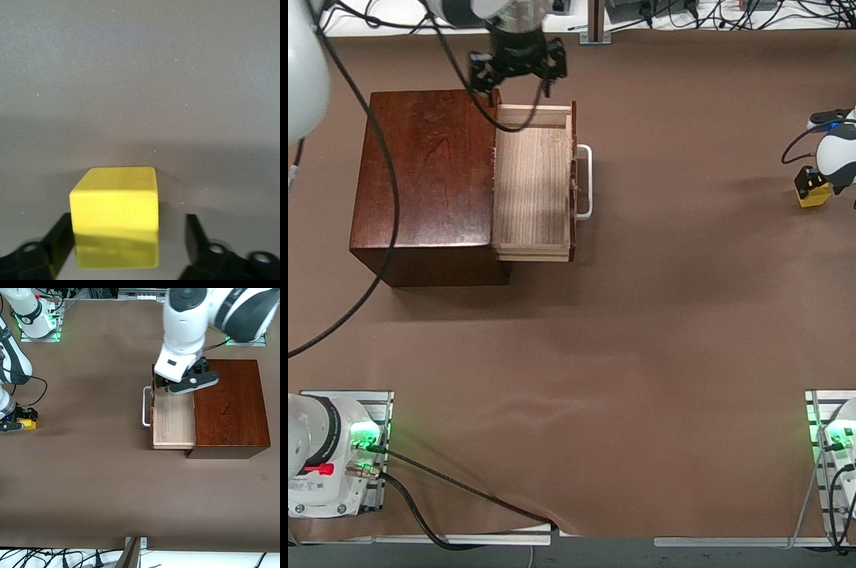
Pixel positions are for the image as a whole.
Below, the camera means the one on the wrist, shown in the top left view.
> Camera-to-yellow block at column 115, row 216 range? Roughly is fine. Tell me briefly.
Approximately 12 centimetres.
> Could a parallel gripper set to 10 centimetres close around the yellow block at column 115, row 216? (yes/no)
yes
